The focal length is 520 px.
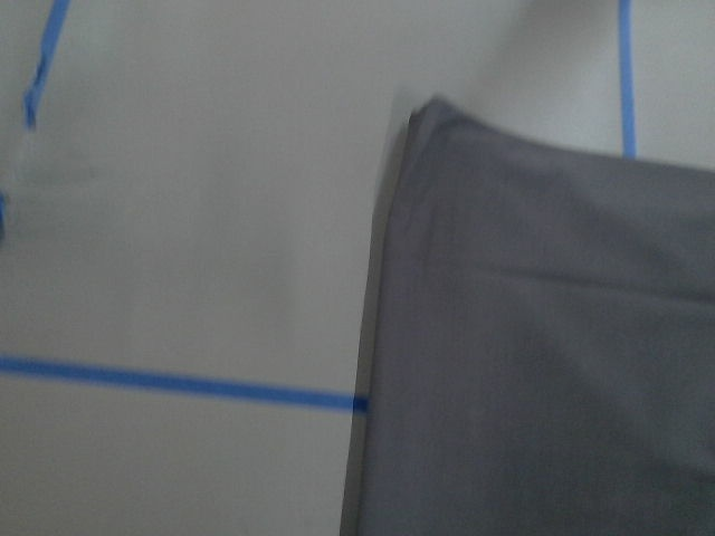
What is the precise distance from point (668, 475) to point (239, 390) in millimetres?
248

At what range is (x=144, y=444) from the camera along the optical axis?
0.259 meters

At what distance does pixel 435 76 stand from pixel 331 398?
20.7 cm

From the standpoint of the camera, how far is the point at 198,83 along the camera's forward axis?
30.2 centimetres

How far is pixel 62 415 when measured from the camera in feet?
0.838

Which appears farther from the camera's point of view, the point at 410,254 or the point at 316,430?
the point at 410,254

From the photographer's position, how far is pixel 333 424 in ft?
0.906

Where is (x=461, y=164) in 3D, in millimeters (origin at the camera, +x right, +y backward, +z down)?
(64, -318, -65)

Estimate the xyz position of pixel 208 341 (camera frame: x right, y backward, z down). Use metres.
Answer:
(-0.079, -0.274, 0.037)

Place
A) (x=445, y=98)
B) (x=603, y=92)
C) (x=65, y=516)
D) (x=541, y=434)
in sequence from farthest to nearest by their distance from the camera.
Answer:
(x=603, y=92) > (x=445, y=98) > (x=541, y=434) > (x=65, y=516)

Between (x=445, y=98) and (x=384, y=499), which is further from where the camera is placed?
(x=445, y=98)

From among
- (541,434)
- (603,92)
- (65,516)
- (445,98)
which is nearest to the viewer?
(65,516)

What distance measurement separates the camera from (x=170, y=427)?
26.3 cm

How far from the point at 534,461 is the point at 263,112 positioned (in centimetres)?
25.2

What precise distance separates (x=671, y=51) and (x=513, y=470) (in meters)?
0.306

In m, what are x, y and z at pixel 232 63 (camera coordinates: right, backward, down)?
(-0.074, -0.308, -0.123)

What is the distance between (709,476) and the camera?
0.990ft

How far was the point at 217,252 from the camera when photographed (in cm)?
28.4

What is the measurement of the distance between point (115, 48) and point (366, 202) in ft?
0.556

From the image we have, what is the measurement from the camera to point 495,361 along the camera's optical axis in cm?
29.4

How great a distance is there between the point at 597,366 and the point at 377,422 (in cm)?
13.4

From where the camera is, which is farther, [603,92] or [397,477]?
[603,92]

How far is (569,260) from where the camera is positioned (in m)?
0.317
